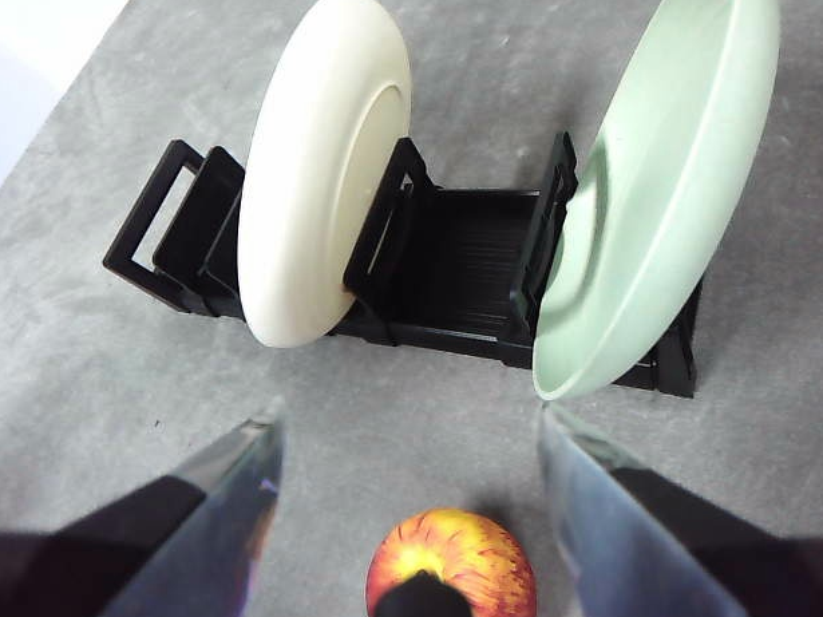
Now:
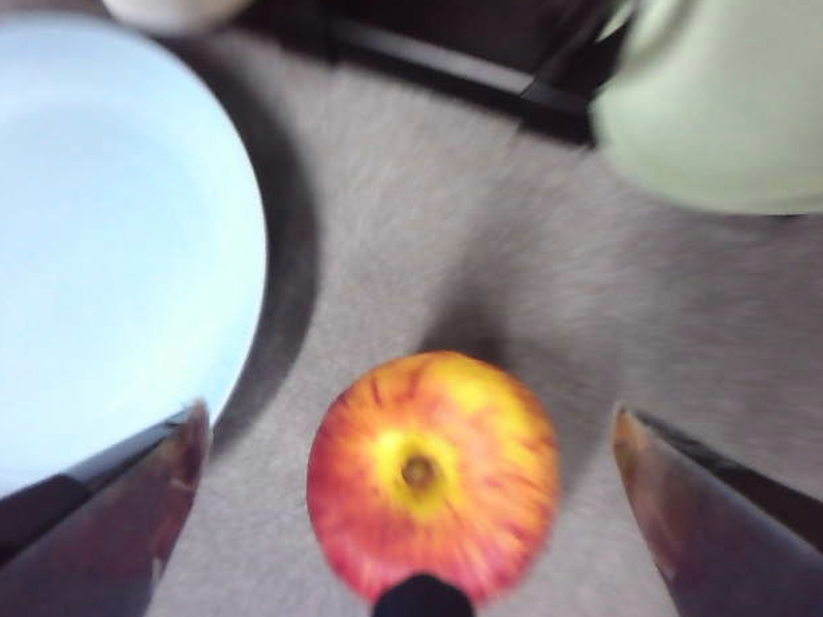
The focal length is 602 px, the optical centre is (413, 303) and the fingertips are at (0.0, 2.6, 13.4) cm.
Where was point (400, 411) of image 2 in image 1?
[411, 540]
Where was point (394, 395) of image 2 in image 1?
[409, 532]
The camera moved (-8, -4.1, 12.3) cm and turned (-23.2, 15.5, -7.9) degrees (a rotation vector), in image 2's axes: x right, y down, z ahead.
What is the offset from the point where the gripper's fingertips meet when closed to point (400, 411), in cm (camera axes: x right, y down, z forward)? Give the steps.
In image 1: (411, 540)
Lens distortion: small
Without the rotation = (411, 540) rotated by (23.2, -15.5, 7.9) degrees = (233, 275)
Shift in x = 233 − 400 = -167 px
Pixels from centre = 233 − 413 = -180 px
Depth = (focal length × move right − pixels from centre × move ahead) / shift = (602 × (-8) − (-180) × 12.3) / (-167) = (-4816 − (-2214)) / (-167) = -2602 / (-167) = 15.6 cm
Right of the camera = (x − centre x) × depth / focal length = (400 − 413) × 15.6 / 602 = -0.3 cm
Down from the camera = (y − centre y) × depth / focal length = (411 − 303) × 15.6 / 602 = 2.8 cm
From the fingertips = (right, down, depth) − fingertips = (-0.3, 2.8, 15.6) − (0.0, 2.6, 13.4) = (-0.3, 0.2, 2.2) cm
If I closed now, would that point be between the fingertips? no
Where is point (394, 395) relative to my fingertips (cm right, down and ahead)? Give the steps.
In image 1: (409, 532)
Lens distortion: small
Without the rotation = (409, 532) rotated by (23.2, -15.5, 7.9) degrees = (231, 268)
Shift in x = 231 − 394 = -163 px
Pixels from centre = 231 − 413 = -182 px
Depth = (focal length × move right − pixels from centre × move ahead) / shift = (602 × (-8) − (-182) × 12.3) / (-163) = (-4816 − (-2238.6)) / (-163) = -2577.4 / (-163) = 15.8 cm
Right of the camera = (x − centre x) × depth / focal length = (394 − 413) × 15.8 / 602 = -0.5 cm
Down from the camera = (y − centre y) × depth / focal length = (395 − 303) × 15.8 / 602 = 2.4 cm
From the fingertips = (right, down, depth) − fingertips = (-0.5, 2.4, 15.8) − (0.0, 2.6, 13.4) = (-0.5, -0.2, 2.4) cm
If I closed now, would that point be between the fingertips? no
